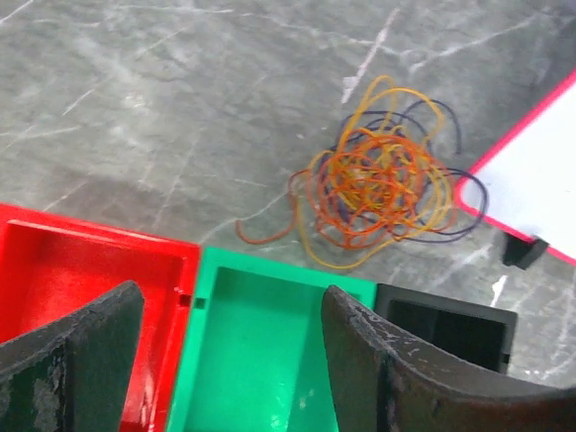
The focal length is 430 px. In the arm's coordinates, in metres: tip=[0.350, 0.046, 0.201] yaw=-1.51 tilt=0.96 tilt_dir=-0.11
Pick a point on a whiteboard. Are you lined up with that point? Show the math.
Whiteboard: pixel (574, 172)
Spot straight below the gripper: (192, 277)
Error right in the image ≈ 0.294 m
Error up in the image ≈ 0.083 m
Image right, in the arm's axes = (cos(yaw), sin(yaw)) = (cos(-1.51), sin(-1.51)) = (0.061, -0.998)
Image up, in the arm's axes = (-sin(yaw), cos(yaw)) = (0.998, 0.061)
Move = error right · image right + error up · image up = 0.294 · (0.061, -0.998) + 0.083 · (0.998, 0.061) = (0.101, -0.288) m
Target = tip + move = (0.350, 0.046) + (0.101, -0.288) = (0.451, -0.242) m
Distance to move = √(0.101² + (-0.288)²) = 0.305 m
Lined up (within 0.02 m)? 0.305 ≥ 0.02, so no
